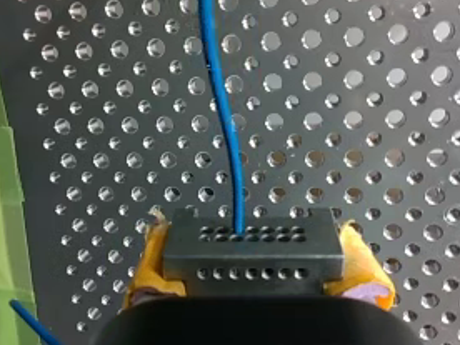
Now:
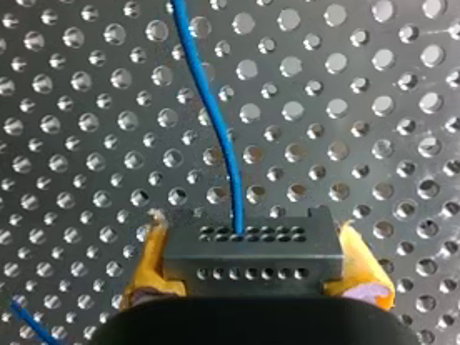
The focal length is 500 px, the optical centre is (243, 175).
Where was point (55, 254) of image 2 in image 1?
[126, 242]
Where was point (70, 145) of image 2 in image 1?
[147, 144]
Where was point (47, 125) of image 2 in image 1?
[126, 126]
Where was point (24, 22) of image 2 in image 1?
[108, 32]
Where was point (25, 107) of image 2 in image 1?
[107, 109]
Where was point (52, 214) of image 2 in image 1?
[125, 205]
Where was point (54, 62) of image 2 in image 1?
[136, 69]
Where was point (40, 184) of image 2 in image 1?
[117, 178]
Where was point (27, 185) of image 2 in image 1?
[104, 179]
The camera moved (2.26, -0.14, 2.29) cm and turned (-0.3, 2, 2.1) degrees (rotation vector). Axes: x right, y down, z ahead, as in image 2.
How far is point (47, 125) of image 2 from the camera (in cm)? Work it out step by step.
Same point in image 1: (126, 126)
Lens distortion: small
Without the rotation = (126, 126) rotated by (0.3, -2, -2.1) degrees = (106, 128)
Shift in x = 106 - 47 = 59 px
Pixels from centre = 106 - 243 = -137 px
Depth = (focal length * move right - pixels from centre * move ahead) / shift = (500 * 2.26 - (-137) * 2.29) / 59 = (1130 - (-313.73)) / 59 = 1443.73 / 59 = 24.5 cm
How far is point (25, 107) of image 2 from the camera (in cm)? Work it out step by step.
Same point in image 1: (107, 109)
Lens distortion: small
Without the rotation = (107, 109) rotated by (0.3, -2, -2.1) degrees = (86, 111)
Shift in x = 86 - 25 = 61 px
Pixels from centre = 86 - 243 = -157 px
Depth = (focal length * move right - pixels from centre * move ahead) / shift = (500 * 2.26 - (-157) * 2.29) / 61 = (1130 - (-359.53)) / 61 = 1489.53 / 61 = 24.4 cm
